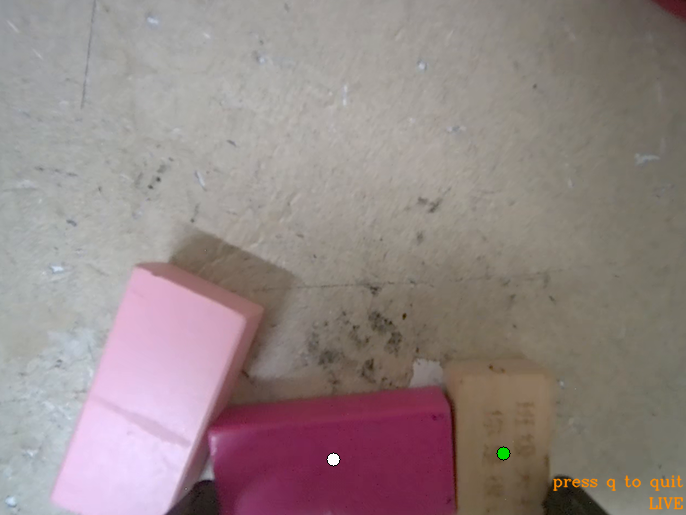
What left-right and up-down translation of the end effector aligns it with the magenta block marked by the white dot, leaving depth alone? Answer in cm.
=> 1.1 left, 1.1 up
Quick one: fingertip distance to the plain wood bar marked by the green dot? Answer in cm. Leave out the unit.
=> 3.5
